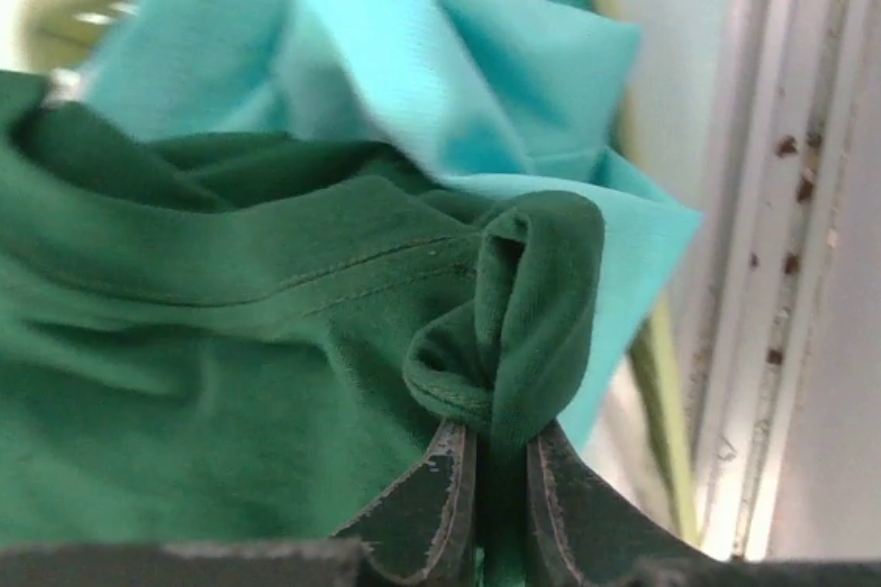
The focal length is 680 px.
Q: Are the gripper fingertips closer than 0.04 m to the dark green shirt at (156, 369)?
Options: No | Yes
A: No
